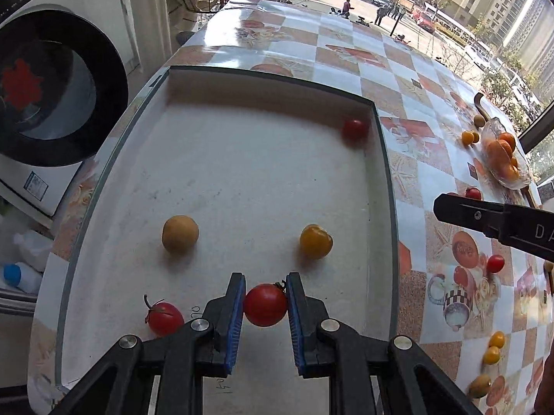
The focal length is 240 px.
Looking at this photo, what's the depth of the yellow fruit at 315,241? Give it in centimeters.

15.0 centimeters.

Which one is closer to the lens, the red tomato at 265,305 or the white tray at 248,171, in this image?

The red tomato.

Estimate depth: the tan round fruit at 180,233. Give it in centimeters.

13.9 centimeters.

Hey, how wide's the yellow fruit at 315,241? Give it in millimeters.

22 millimeters.

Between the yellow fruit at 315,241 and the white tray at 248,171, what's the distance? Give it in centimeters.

7.9 centimeters.

